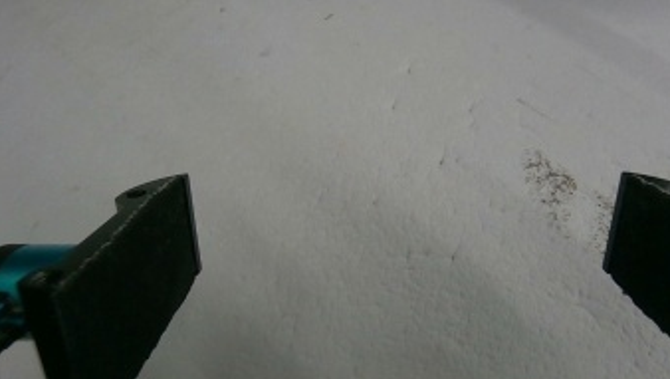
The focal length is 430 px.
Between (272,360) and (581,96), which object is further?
(581,96)

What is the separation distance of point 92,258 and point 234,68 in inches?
4.43

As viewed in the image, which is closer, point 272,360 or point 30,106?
point 272,360

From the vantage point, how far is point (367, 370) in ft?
0.370

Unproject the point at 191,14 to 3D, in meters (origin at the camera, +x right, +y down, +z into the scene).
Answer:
(-0.059, -0.072, 0.177)

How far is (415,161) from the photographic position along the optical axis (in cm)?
14.3

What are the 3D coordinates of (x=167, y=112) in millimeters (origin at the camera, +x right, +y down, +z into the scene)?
(-59, -27, 152)

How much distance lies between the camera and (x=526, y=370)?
0.113 meters

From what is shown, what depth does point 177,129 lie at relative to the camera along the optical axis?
0.489ft

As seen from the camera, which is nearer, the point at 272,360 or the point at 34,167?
the point at 272,360

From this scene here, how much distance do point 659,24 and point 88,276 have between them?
230mm

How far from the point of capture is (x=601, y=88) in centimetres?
16.1

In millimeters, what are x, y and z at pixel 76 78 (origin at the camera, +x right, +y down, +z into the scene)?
(-95, -41, 159)

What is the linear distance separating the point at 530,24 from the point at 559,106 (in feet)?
0.147

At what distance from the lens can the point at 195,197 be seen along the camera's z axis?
0.137m

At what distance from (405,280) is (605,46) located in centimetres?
13.5

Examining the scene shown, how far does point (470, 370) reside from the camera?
113 mm

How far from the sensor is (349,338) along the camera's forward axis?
4.60 inches

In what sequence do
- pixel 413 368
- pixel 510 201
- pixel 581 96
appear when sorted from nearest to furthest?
pixel 413 368 < pixel 510 201 < pixel 581 96

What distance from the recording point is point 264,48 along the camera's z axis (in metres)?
0.168

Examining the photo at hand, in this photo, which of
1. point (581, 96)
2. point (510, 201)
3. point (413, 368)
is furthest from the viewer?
point (581, 96)

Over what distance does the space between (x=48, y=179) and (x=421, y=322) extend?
12.3cm
